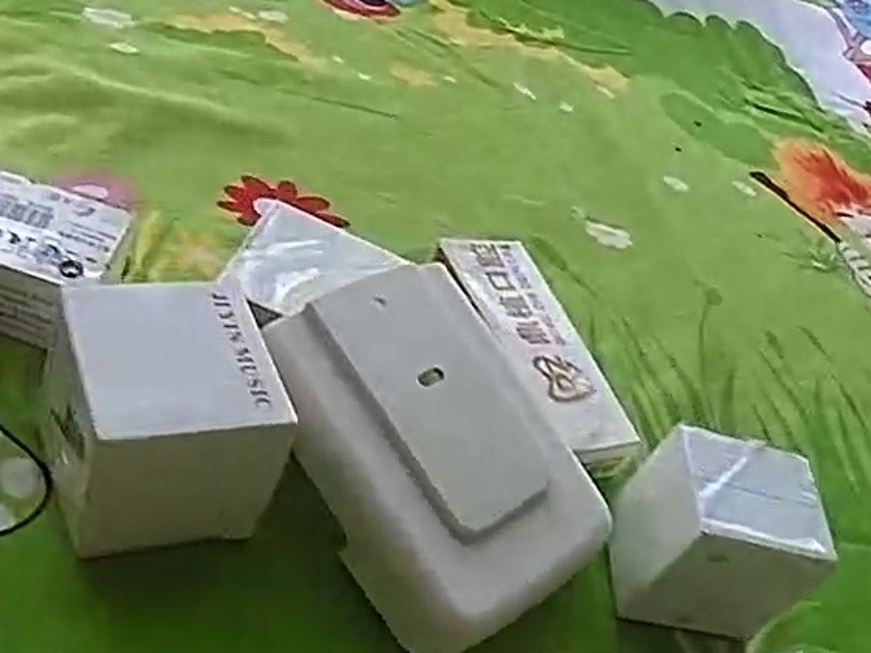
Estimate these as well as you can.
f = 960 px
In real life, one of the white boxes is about 8.3 cm long.
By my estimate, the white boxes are 20.5 cm from the camera.
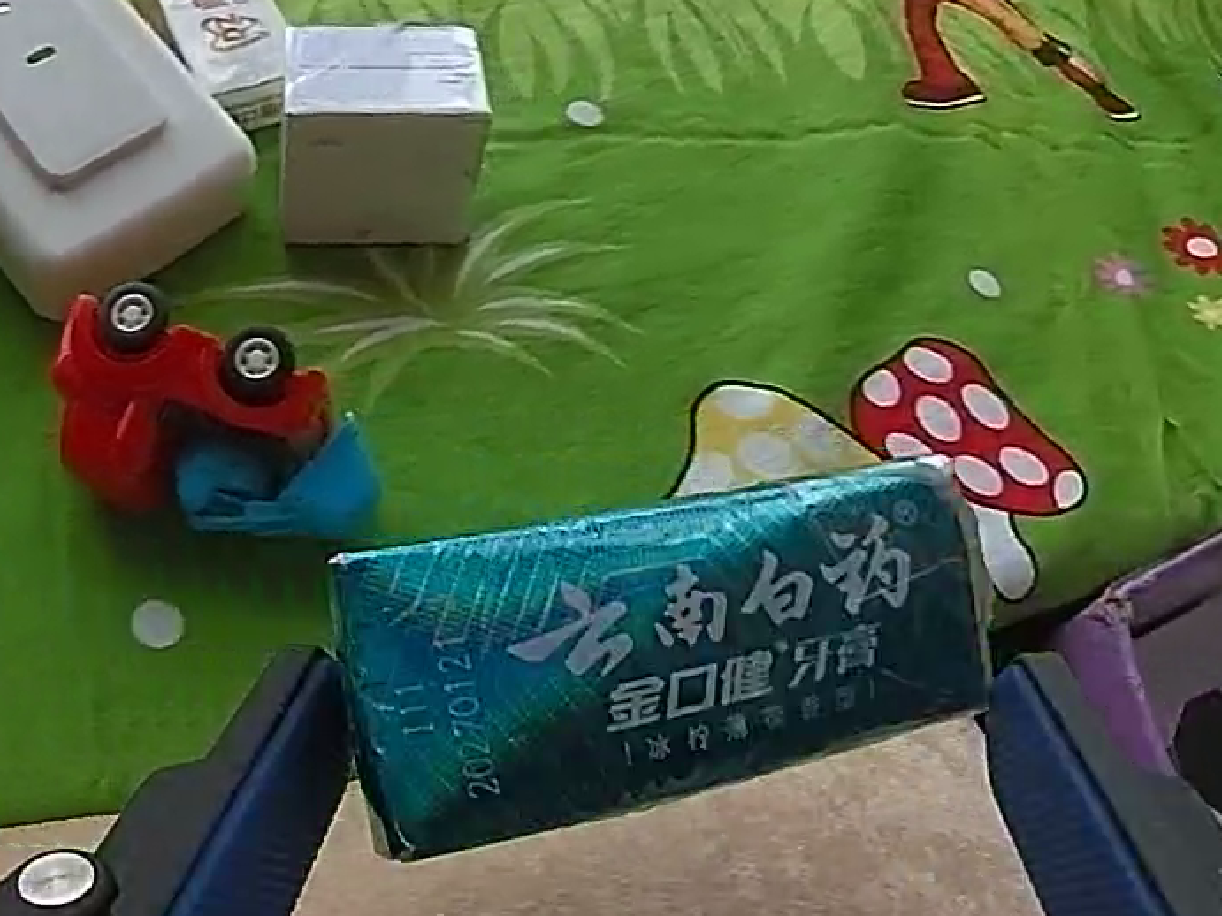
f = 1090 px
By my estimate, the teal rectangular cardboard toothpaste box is 10.3 cm from the camera.
